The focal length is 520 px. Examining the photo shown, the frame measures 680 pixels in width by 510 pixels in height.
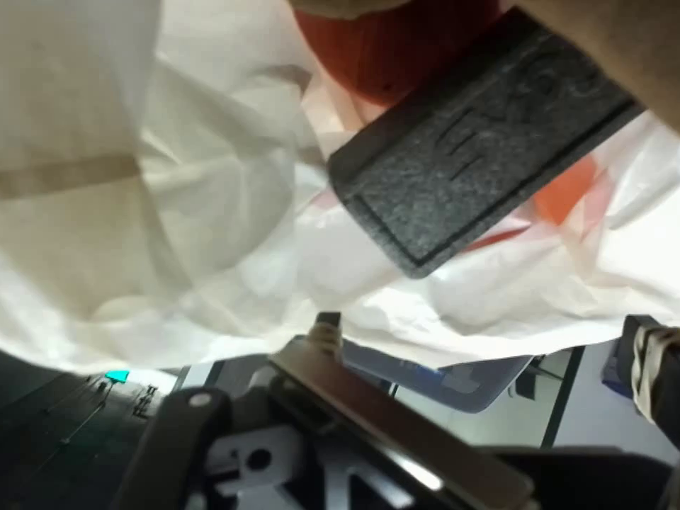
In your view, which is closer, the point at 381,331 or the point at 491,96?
the point at 491,96

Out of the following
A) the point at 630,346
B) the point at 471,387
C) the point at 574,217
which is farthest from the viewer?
the point at 471,387

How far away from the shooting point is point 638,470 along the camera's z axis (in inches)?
3.38

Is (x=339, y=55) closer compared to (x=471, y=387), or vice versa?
(x=339, y=55)

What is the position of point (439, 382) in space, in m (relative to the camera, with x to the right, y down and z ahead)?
(0.149, 0.190, 0.765)

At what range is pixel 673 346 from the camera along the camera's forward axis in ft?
0.423

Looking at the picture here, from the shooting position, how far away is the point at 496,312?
0.754ft

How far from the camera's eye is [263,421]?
4.38 inches

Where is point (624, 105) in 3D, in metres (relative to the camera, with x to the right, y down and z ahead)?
(0.094, -0.049, 0.165)

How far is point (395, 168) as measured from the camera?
171 millimetres

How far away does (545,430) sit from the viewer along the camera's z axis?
320.7 centimetres

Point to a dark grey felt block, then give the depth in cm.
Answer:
(482, 156), 17.2 cm

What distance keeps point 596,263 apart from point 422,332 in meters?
0.080

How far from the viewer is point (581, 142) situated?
0.559 feet

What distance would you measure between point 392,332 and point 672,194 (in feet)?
0.413

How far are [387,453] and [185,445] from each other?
0.117 feet

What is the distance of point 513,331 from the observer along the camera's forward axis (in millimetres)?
224

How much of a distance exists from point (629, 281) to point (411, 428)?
0.544ft
